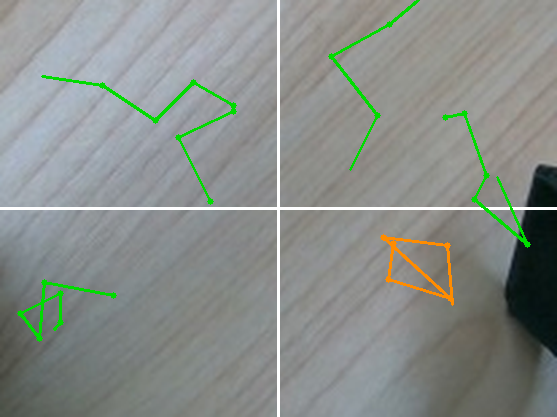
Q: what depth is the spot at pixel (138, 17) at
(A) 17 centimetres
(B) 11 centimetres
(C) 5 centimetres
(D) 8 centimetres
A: B
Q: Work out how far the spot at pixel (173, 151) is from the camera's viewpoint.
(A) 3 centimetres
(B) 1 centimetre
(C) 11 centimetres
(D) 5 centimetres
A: C
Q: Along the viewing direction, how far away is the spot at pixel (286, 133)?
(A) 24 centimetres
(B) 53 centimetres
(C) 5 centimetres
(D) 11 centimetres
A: D
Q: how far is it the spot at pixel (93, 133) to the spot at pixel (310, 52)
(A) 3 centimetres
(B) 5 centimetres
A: B
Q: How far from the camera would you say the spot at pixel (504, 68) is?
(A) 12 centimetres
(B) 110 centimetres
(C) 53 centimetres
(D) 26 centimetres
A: A
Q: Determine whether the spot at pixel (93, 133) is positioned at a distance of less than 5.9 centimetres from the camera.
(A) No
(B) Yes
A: A
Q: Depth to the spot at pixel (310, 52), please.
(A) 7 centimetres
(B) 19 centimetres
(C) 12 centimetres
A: C
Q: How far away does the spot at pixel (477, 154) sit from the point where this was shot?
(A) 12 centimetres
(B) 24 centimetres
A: A
